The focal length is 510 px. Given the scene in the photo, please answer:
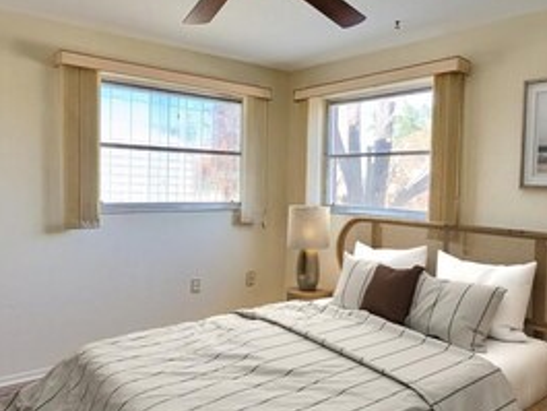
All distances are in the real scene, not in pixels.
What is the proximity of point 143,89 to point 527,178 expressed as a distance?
2823 mm

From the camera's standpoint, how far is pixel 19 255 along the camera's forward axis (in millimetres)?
3555

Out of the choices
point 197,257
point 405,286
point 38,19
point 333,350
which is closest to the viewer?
point 333,350

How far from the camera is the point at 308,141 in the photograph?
448 cm

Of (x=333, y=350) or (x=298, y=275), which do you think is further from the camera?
(x=298, y=275)

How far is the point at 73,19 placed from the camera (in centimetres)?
359

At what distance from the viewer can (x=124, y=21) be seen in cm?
356

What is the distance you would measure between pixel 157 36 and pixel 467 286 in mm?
2769

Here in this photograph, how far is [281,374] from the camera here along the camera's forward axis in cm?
207

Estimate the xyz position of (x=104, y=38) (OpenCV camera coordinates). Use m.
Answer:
(-1.15, -1.17, 3.77)

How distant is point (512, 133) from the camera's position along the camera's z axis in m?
3.01

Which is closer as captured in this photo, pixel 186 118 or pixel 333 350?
pixel 333 350

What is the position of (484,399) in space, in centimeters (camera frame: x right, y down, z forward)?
(86, 79, 198)

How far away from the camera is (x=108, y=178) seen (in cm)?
392

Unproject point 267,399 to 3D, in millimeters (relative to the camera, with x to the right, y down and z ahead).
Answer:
(-7, 700, 1854)

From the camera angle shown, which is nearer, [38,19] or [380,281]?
[380,281]

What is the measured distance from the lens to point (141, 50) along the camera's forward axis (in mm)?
3911

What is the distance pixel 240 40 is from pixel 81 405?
2.70 m

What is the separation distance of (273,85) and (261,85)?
151mm

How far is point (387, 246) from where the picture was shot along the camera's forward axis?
3.71 m

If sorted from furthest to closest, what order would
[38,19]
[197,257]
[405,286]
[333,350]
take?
[197,257], [38,19], [405,286], [333,350]

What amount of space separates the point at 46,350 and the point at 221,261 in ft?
4.67

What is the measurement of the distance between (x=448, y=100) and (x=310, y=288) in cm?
169
